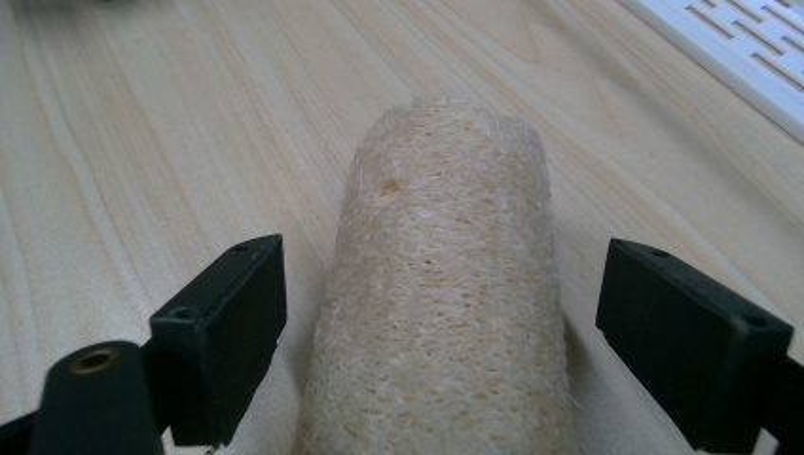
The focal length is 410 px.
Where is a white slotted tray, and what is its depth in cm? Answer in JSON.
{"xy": [740, 35], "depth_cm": 16.1}
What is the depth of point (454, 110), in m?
0.083
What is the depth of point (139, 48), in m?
0.155
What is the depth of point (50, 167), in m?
0.131
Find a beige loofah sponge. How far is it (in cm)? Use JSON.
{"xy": [438, 376], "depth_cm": 6.0}
